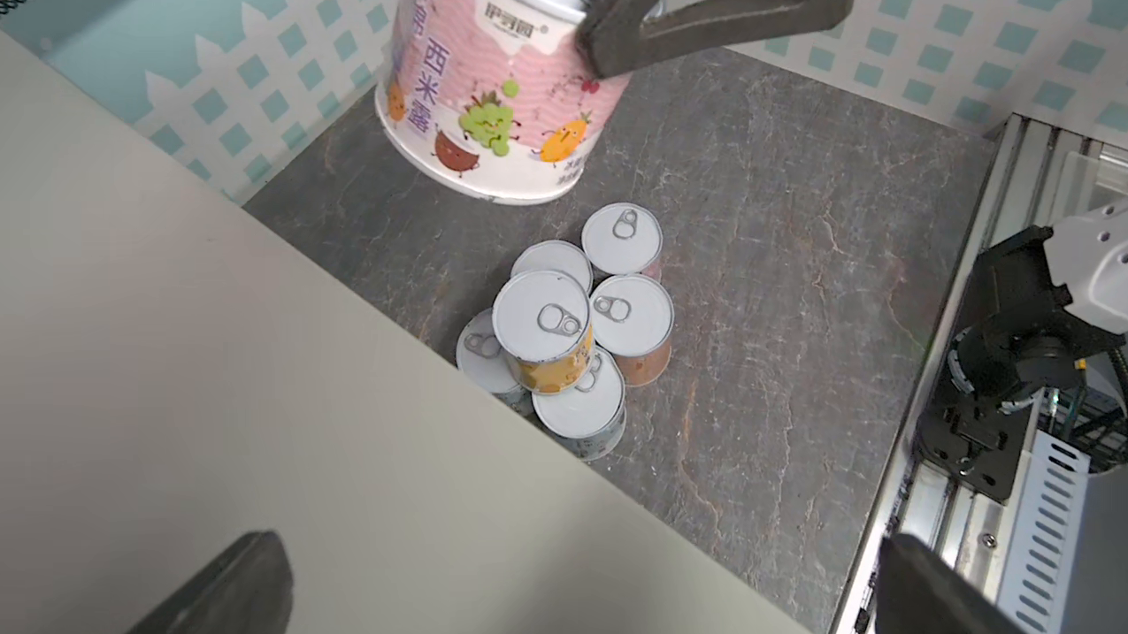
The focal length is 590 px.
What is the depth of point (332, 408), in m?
0.180
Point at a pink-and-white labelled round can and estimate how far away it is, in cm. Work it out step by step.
Location: (494, 104)
Edge pixels: (396, 21), (589, 63)
Apparent size = sqrt((589 - 396)^2 + (63 - 21)^2) = 198 px
True size: about 5.6 cm
Distance = focal length * true size / apparent size = 590 * 5.6 / 198 = 16.7 cm
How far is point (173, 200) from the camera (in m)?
0.232
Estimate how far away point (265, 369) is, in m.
0.189
